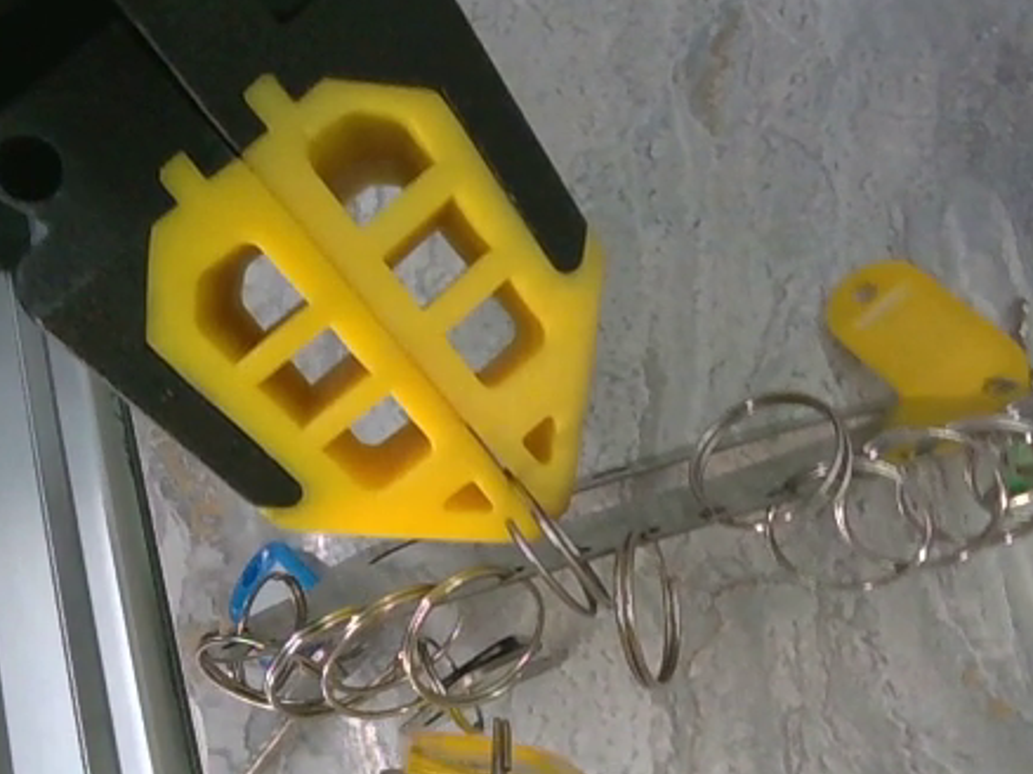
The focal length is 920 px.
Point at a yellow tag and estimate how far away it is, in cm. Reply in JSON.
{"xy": [946, 362], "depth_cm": 19.2}
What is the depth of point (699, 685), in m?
0.196
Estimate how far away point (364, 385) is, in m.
0.104
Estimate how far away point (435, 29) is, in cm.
9.2
